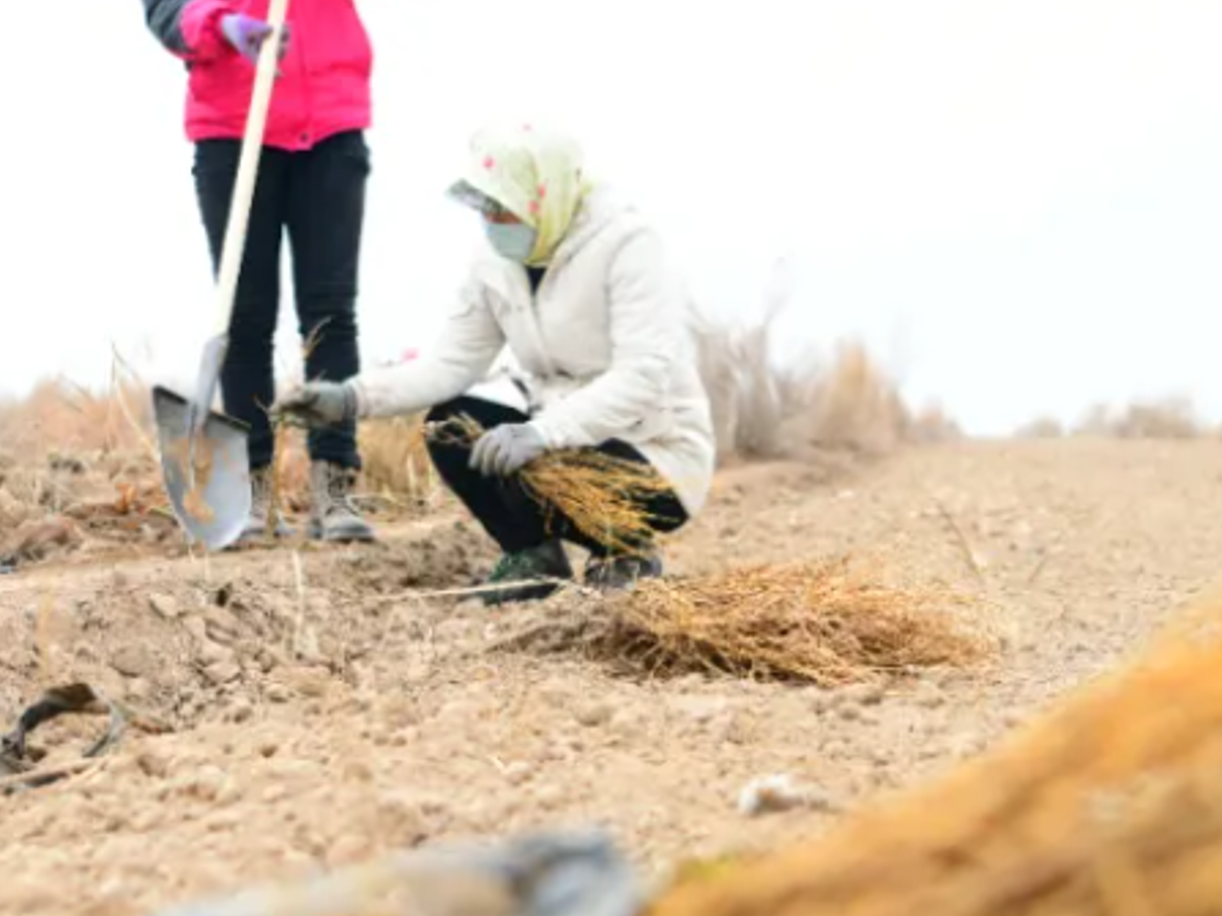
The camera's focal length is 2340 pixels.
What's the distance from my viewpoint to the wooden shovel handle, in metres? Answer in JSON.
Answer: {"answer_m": 4.94}
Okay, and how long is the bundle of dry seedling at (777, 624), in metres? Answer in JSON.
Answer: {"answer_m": 0.78}
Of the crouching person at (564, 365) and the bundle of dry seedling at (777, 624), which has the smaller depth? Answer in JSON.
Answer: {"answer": "bundle of dry seedling"}
